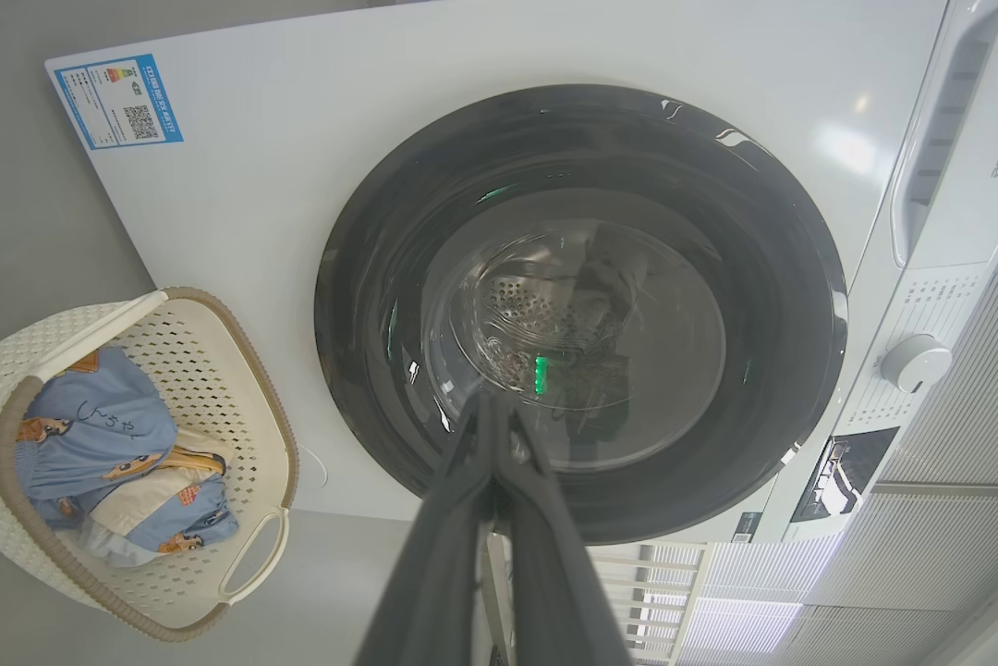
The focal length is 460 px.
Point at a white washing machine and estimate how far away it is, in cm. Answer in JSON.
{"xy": [643, 214], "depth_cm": 36.5}
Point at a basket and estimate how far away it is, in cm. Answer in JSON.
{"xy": [176, 329], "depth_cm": 43.9}
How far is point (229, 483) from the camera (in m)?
0.52
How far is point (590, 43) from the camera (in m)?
0.31
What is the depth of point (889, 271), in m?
0.37
